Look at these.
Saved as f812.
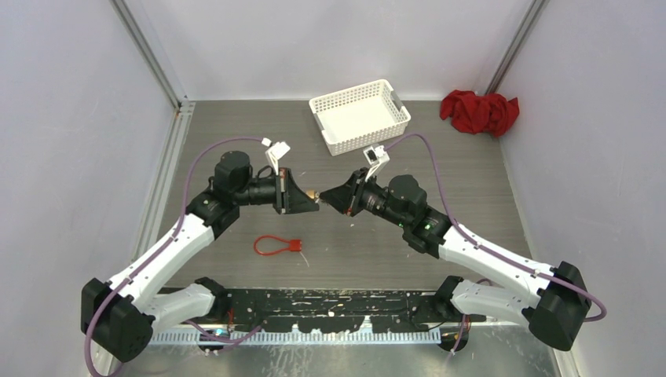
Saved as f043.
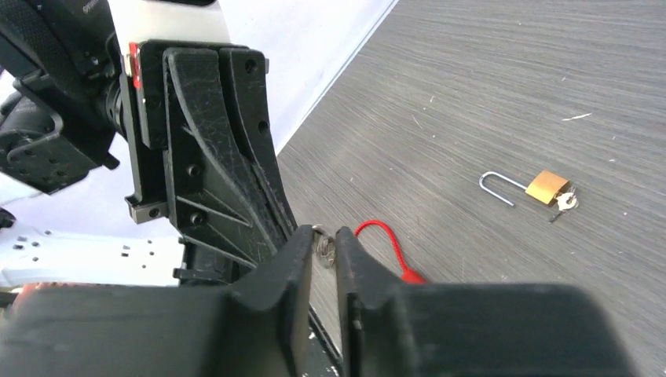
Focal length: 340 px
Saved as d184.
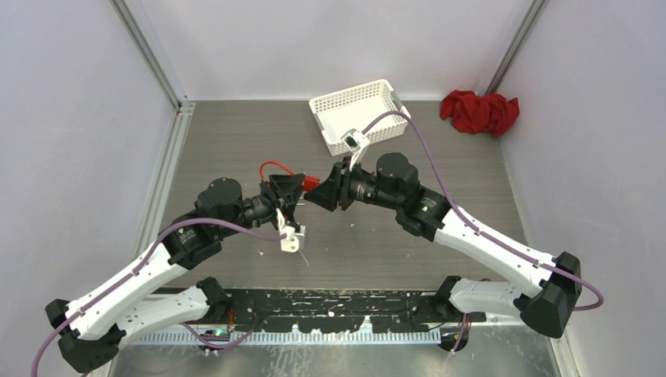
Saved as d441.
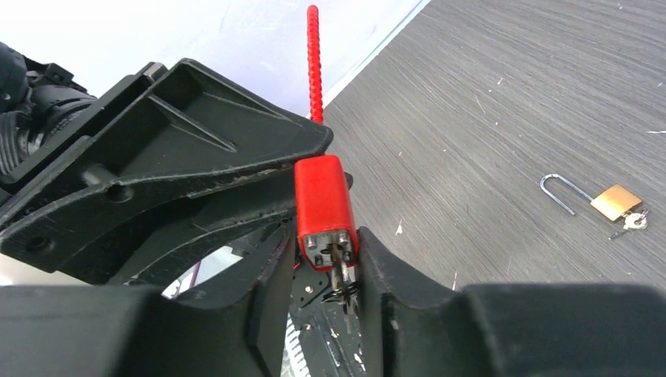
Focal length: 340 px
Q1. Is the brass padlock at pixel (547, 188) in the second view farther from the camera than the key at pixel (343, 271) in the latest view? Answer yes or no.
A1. Yes.

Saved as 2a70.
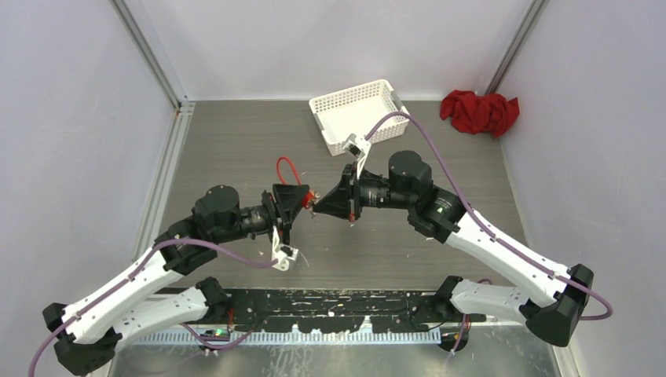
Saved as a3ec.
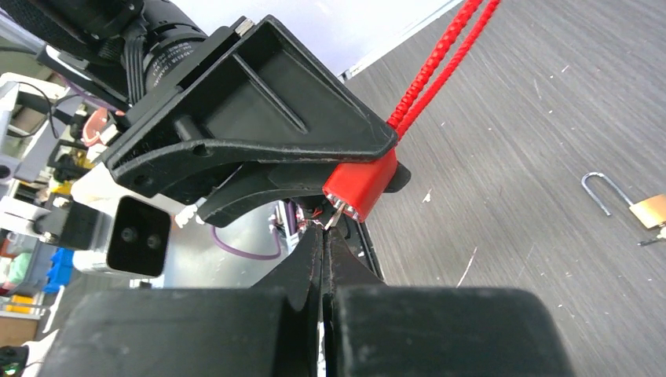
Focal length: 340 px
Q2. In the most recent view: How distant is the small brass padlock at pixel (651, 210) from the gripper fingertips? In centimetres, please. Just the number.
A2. 36.1

